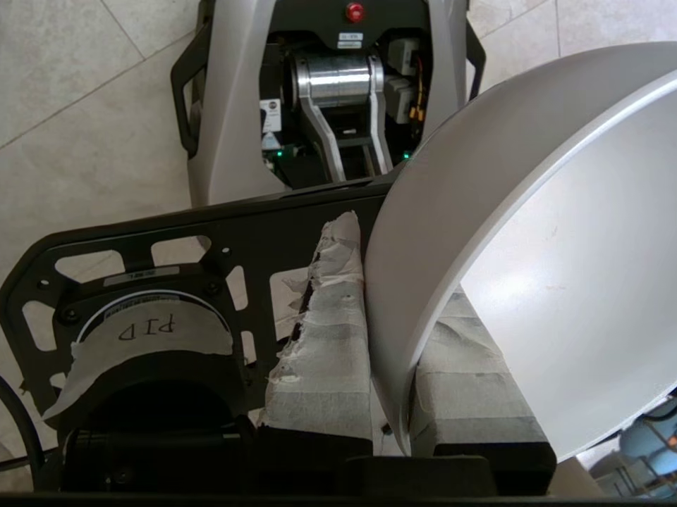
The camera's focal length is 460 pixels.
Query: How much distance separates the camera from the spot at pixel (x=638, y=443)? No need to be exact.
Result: Around 232 centimeters
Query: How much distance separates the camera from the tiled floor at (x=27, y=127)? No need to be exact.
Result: Around 90 centimeters
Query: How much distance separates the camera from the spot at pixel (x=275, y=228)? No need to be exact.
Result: Around 29 centimeters
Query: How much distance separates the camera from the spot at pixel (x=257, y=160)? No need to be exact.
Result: Around 83 centimeters
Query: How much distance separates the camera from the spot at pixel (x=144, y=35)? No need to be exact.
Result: Around 87 centimeters
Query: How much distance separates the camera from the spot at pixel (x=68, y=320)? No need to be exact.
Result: Around 25 centimeters
